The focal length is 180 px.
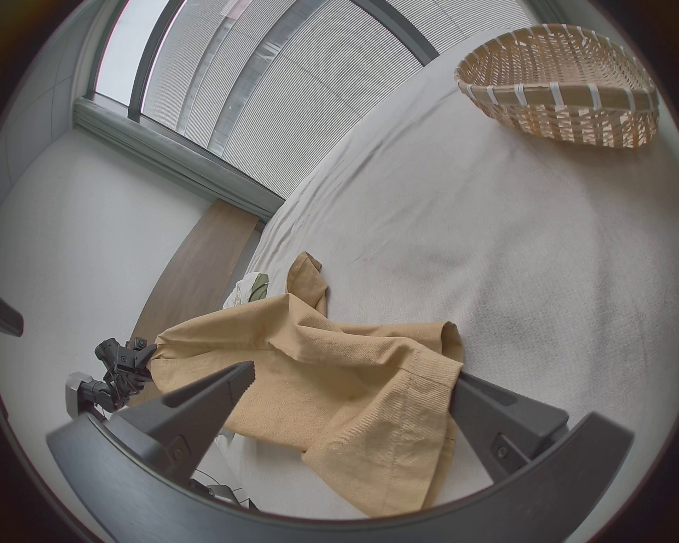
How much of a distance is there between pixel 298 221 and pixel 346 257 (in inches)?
16.18

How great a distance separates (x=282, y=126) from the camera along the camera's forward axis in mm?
985

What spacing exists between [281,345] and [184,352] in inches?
7.25

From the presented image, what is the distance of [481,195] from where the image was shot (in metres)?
0.14

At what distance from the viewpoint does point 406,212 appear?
22.3 centimetres

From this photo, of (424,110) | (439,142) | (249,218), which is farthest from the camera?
(249,218)

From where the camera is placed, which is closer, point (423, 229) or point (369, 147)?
point (423, 229)

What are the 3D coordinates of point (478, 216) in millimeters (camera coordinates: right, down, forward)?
(128, -51, 139)

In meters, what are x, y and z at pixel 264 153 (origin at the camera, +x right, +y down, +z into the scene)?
(-0.535, -0.858, 1.132)

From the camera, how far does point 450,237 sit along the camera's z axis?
0.16m

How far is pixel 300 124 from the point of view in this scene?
97.9 centimetres

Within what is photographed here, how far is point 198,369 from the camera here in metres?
0.19

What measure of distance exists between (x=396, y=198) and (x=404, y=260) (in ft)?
0.37

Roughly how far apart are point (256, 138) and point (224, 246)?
0.79m

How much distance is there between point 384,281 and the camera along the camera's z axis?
0.664 feet

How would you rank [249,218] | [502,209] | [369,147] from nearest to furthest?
[502,209] → [369,147] → [249,218]

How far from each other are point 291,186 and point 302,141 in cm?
35.7

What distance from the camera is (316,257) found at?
38.0 centimetres

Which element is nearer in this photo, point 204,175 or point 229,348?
point 229,348

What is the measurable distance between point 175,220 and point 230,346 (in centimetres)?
140.0

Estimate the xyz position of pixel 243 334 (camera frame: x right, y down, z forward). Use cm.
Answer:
(-10.7, 7.0, 18.7)

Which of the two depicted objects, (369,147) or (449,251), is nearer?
(449,251)

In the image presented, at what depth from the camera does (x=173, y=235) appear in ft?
3.19
